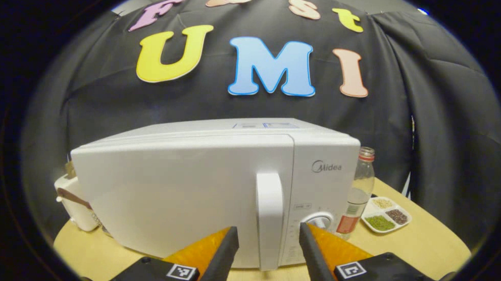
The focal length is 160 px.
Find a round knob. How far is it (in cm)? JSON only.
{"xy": [318, 221], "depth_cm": 17.4}
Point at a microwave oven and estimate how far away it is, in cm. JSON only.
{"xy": [215, 190], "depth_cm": 16.0}
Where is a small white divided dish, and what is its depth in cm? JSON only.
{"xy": [386, 215], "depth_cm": 35.1}
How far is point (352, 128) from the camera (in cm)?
67.6
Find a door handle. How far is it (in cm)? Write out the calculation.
Position in the image: (270, 217)
Opposite edges: (257, 221), (283, 221)
Size in pixels = 283 - 257 = 26 px
Physical size ≈ 2.3 cm
Depth = focal length * physical size / size in pixels = 160 * 2.3 / 26 = 14.2 cm
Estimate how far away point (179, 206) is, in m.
0.163
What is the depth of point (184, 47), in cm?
44.2
